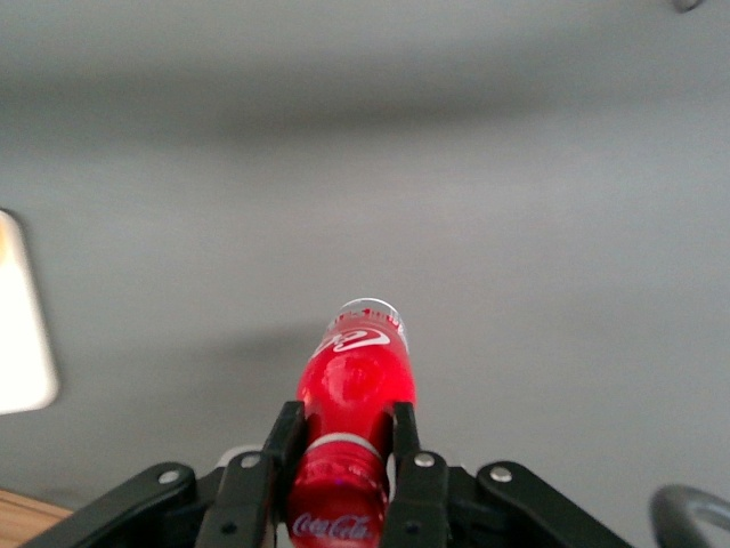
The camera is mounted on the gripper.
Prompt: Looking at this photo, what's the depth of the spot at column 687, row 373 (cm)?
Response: ~60.6 centimeters

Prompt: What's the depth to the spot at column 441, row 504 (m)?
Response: ~0.089 meters

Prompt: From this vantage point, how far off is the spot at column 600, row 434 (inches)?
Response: ~24.1 inches

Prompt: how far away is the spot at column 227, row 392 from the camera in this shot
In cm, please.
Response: ~58.5 centimeters

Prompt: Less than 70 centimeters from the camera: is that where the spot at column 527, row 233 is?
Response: Yes

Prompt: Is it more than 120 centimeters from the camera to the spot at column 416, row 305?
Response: No

